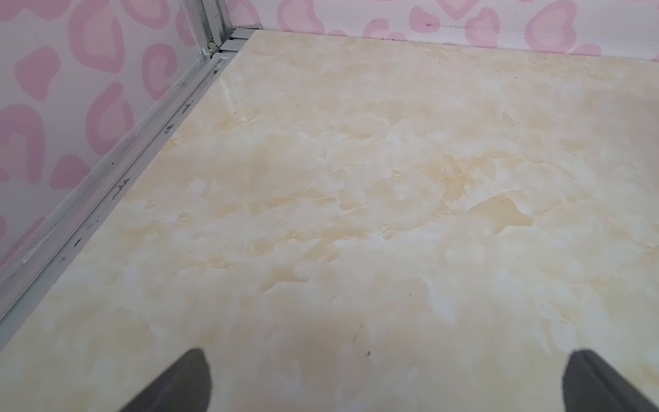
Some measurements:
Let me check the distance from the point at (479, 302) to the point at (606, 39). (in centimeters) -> It's about 35.8 cm.
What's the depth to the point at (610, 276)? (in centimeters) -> Looks like 20.8 cm.
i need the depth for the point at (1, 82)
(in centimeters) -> It's 29.4 cm away.
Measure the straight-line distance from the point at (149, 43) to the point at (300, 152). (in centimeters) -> ~23.2 cm
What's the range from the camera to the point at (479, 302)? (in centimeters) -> Around 21.0 cm.
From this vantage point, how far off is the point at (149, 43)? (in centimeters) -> That's 41.1 cm.
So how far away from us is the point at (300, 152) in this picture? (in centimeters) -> About 30.2 cm.
